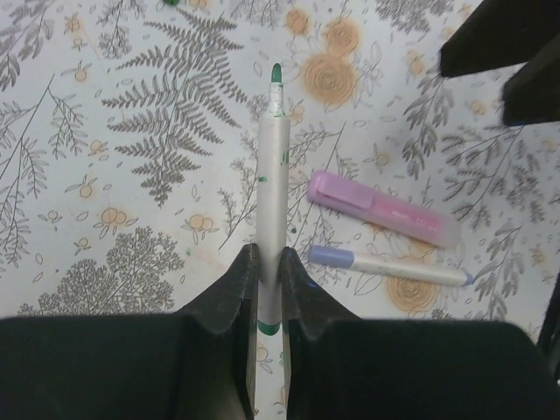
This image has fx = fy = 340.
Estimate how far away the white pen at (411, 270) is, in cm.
25.4
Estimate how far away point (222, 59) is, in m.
0.266
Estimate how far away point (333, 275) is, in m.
0.249
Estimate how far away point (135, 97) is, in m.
0.253
